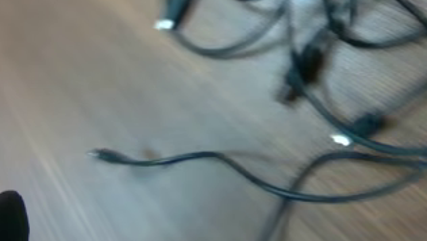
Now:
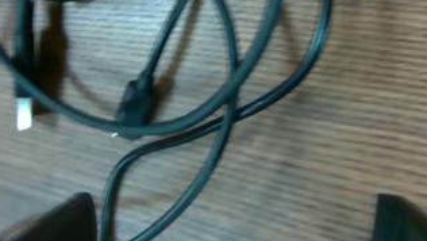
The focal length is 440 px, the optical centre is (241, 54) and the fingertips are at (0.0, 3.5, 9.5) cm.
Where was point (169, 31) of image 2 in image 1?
[408, 97]
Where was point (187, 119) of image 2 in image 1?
[395, 149]
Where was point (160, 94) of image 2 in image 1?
[382, 127]
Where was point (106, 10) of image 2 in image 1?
[368, 60]
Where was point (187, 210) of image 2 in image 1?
[357, 204]
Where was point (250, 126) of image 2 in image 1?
out of view
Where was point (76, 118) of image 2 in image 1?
[315, 113]
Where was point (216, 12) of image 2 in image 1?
out of view
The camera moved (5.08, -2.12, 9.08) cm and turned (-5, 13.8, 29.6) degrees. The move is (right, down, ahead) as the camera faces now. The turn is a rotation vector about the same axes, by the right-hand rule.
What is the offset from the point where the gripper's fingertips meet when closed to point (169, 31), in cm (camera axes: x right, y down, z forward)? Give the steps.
Match in image 1: (408, 97)
Lens distortion: small
Corrected for the turn = (408, 97) rotated by (5, -13.8, -29.6) degrees = (289, 1)
Disparity in x = 289 - 169 = 120 px
Pixels from centre = 289 - 241 = 48 px
Depth = (focal length · move right - pixels from centre · move ahead) / disparity = (440 · 5.08 - 48 · 9.08) / 120 = (2235.2 - 435.84) / 120 = 1799.36 / 120 = 15.0 cm
Right of the camera = (x - centre x) · depth / focal length = (169 - 241) · 15.0 / 440 = -2.5 cm
Down from the camera = (y - centre y) · depth / focal length = (31 - 54) · 15.0 / 440 = -0.8 cm
Offset = (right, down, depth) - fingertips = (-2.5, -0.8, 15.0) - (0.0, 3.5, 9.5) = (-2.5, -4.3, 5.5) cm
Is that point where the fingertips would close? no
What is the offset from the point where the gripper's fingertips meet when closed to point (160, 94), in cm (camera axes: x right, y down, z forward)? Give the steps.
Match in image 1: (382, 127)
Lens distortion: small
Corrected for the turn = (382, 127) rotated by (5, -13.8, -29.6) degrees = (282, 38)
Disparity in x = 282 - 160 = 122 px
Pixels from centre = 282 - 241 = 41 px
Depth = (focal length · move right - pixels from centre · move ahead) / disparity = (440 · 5.08 - 41 · 9.08) / 122 = (2235.2 - 372.28) / 122 = 1862.92 / 122 = 15.3 cm
Right of the camera = (x - centre x) · depth / focal length = (160 - 241) · 15.3 / 440 = -2.8 cm
Down from the camera = (y - centre y) · depth / focal length = (94 - 54) · 15.3 / 440 = 1.4 cm
Offset = (right, down, depth) - fingertips = (-2.8, 1.4, 15.3) - (0.0, 3.5, 9.5) = (-2.8, -2.1, 5.8) cm
Is that point where the fingertips would close? no
